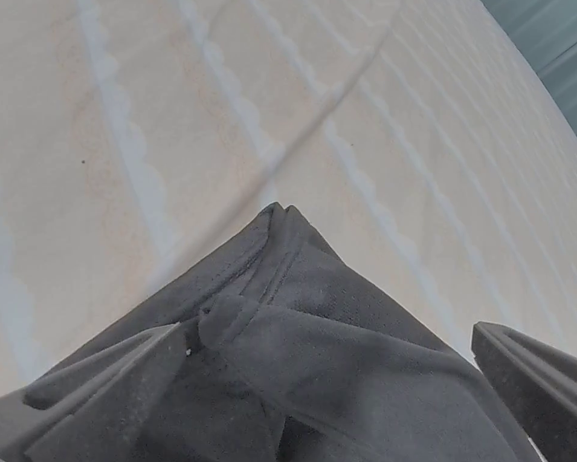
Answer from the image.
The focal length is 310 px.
The distance between the lens and the surface at [303, 23] is 27.0 cm.
In this image, the depth of the surface at [124, 7] is roughly 18.1 cm.
The image puts the surface at [433, 0] at a depth of 52.3 cm.
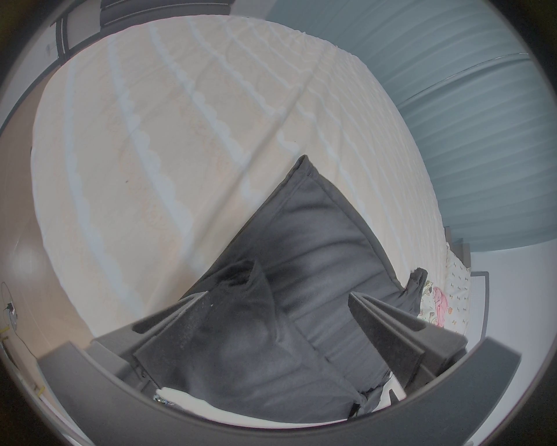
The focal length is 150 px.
The distance between the lens and the surface at [291, 94] is 19.9 cm.
In this image, the depth of the surface at [295, 294] is roughly 15.1 cm.
The image puts the surface at [326, 173] at a depth of 20.2 cm.
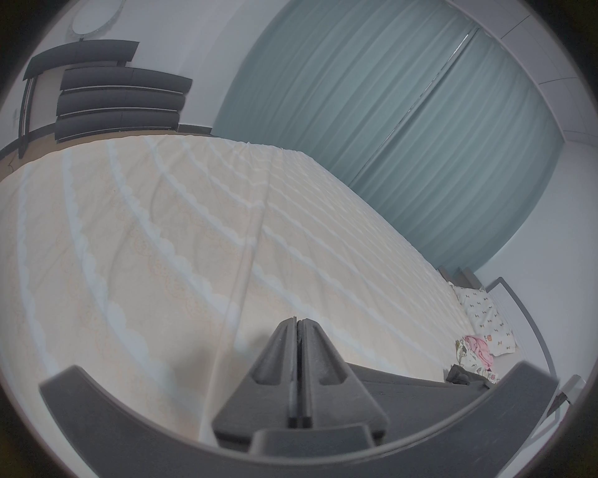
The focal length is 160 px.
The distance between the lens and the surface at [248, 131] is 156.5 cm.
In this image, the depth of the surface at [235, 201] is roughly 25.8 cm.
The image puts the surface at [343, 288] at a depth of 25.1 cm.
